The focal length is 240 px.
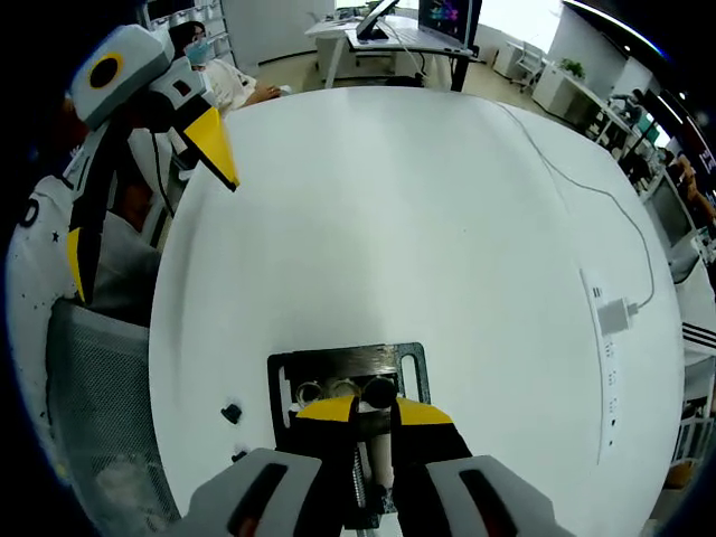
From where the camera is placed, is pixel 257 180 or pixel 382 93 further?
pixel 382 93

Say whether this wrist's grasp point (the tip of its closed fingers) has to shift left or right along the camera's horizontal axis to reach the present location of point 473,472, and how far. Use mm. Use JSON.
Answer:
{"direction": "right", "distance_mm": 25}

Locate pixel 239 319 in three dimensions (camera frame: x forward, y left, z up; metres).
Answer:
(0.207, 0.126, -0.034)

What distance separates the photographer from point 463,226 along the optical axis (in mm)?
246

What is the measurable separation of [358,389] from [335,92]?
509mm

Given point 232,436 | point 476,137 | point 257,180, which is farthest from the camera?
point 476,137

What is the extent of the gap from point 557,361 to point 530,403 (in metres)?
0.059

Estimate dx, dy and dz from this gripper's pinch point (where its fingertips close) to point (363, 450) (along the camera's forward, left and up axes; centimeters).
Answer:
(1.8, 0.8, -6.0)

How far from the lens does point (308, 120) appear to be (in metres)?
0.319

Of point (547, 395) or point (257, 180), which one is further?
point (257, 180)

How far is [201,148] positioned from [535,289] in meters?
0.313

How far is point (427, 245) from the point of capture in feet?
0.776

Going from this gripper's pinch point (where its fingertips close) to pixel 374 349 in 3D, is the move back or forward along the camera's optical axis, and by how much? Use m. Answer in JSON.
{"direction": "forward", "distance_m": 0.035}

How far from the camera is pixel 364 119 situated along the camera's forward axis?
31.7 centimetres

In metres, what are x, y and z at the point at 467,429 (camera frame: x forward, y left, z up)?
(0.175, -0.090, -0.132)

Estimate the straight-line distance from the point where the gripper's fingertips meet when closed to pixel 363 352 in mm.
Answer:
38

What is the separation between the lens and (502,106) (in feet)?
1.224

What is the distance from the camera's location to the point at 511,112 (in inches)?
14.49

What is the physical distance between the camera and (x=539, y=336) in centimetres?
20.4

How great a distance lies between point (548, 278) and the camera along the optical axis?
0.746ft

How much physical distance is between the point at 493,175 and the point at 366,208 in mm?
198

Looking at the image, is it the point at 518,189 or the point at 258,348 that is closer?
the point at 258,348

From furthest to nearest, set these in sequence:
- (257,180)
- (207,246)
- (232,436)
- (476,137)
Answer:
(476,137) → (257,180) → (207,246) → (232,436)

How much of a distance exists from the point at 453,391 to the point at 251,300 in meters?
0.209

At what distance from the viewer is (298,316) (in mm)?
210

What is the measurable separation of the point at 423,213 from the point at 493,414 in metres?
0.223

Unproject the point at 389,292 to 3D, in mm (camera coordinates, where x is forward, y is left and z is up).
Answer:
(219, -19, -8)
